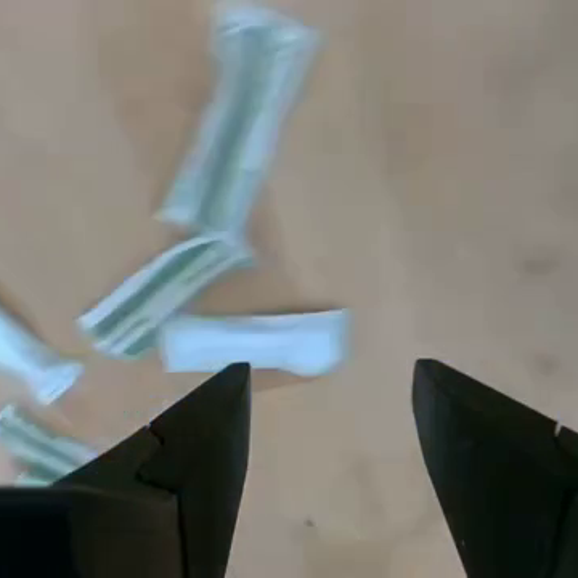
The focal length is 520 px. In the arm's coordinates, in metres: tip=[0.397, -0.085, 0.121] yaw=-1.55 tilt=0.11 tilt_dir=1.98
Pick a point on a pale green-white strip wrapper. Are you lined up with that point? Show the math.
Pale green-white strip wrapper: pixel (122, 321)
Where the gripper would land: (335, 227)
Gap right in the picture ≈ -0.096 m
Gap up in the picture ≈ -0.048 m
Picture right, in the arm's axes = (cos(yaw), sin(yaw)) = (cos(-1.55), sin(-1.55)) = (0.021, -1.000)
Picture up, in the arm's axes = (-sin(yaw), cos(yaw)) = (1.000, 0.021)
Move = gap right * picture right + gap up * picture up = -0.096 * (0.021, -1.000) + (-0.048) * (1.000, 0.021) = (-0.050, 0.095) m
New position = tip + move = (0.397, -0.085) + (-0.050, 0.095) = (0.347, 0.010) m
Distance to move = sqrt((-0.050)^2 + 0.095^2) = 0.107 m
Lined up (within 0.02 m)? 0.107 >= 0.02, so no
